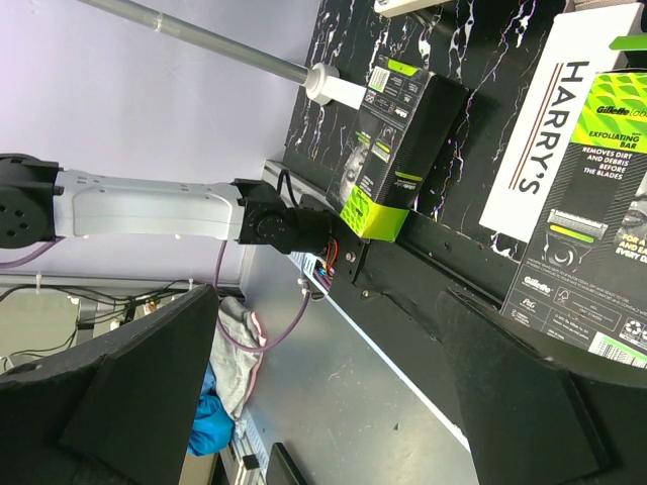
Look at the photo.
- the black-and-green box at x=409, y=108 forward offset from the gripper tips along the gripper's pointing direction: 27.0 cm
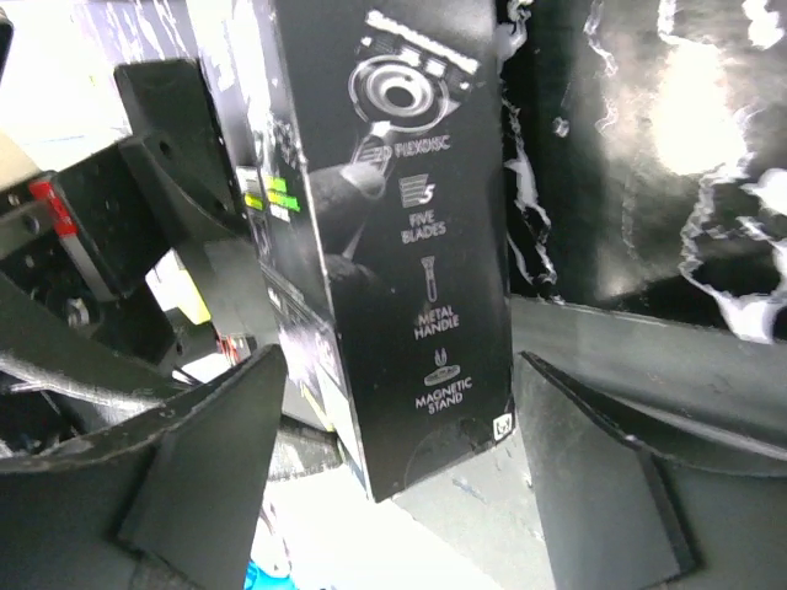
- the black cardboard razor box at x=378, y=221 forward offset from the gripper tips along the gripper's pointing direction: 0.8 cm
